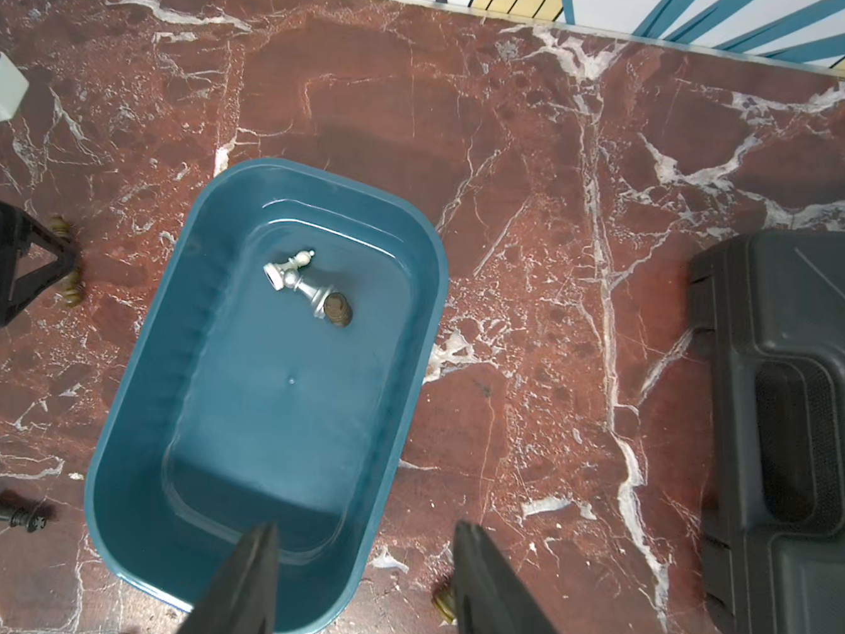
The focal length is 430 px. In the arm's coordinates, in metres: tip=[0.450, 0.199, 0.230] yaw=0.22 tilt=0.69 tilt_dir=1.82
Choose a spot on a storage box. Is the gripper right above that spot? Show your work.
Storage box: pixel (140, 375)
Where the gripper would land: (369, 451)
Offset right in the image: about -0.142 m
Offset up in the image: about 0.044 m
Image right, in the arm's axes = (cos(yaw), sin(yaw)) = (cos(0.22), sin(0.22)) = (0.976, 0.218)
Image up, in the arm's axes = (-sin(yaw), cos(yaw)) = (-0.218, 0.976)
Move = offset right * image right + offset up * image up = -0.142 * (0.976, 0.218) + 0.044 * (-0.218, 0.976) = (-0.148, 0.012) m
Target = tip + move = (0.450, 0.199) + (-0.148, 0.012) = (0.302, 0.211) m
Length of the move = sqrt((-0.148)^2 + 0.012^2) = 0.148 m
Lined up (within 0.02 m)? 0.148 >= 0.02, so no
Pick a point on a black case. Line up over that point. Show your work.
Black case: pixel (840, 441)
Where the gripper would land: (369, 451)
Offset right in the image: about 0.261 m
Offset up in the image: about 0.013 m
Image right, in the arm's axes = (cos(yaw), sin(yaw)) = (cos(0.22), sin(0.22)) = (0.976, 0.218)
Image up, in the arm's axes = (-sin(yaw), cos(yaw)) = (-0.218, 0.976)
Move = offset right * image right + offset up * image up = 0.261 * (0.976, 0.218) + 0.013 * (-0.218, 0.976) = (0.252, 0.070) m
Target = tip + move = (0.450, 0.199) + (0.252, 0.070) = (0.702, 0.269) m
Length of the move = sqrt(0.252^2 + 0.070^2) = 0.262 m
Lined up before the move (within 0.02 m)? 0.262 >= 0.02, so no
